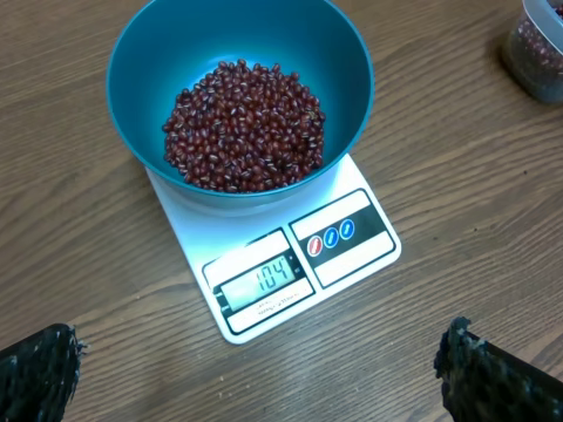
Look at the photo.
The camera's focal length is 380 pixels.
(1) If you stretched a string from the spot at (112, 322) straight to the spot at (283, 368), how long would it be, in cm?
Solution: It comes to 13.4 centimetres.
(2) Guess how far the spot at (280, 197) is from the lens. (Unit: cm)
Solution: It's 24.5 centimetres away.
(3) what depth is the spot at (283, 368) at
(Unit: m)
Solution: The spot at (283, 368) sits about 0.281 metres away.
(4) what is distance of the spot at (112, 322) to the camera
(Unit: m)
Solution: I'd estimate 0.282 metres.
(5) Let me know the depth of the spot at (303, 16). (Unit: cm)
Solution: About 27.9 centimetres from the camera.
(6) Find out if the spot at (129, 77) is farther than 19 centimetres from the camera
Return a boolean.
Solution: True
